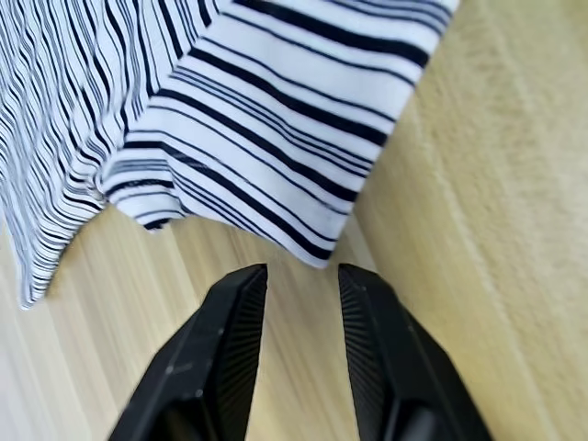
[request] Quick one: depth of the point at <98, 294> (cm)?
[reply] About 18.7 centimetres
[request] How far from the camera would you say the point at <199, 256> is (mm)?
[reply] About 129 millimetres
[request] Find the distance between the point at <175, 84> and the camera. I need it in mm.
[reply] About 102 millimetres
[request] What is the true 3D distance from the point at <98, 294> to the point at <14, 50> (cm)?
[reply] About 18.5 centimetres
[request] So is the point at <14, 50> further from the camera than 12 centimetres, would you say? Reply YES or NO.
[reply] YES
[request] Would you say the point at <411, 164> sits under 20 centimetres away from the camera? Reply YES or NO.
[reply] YES
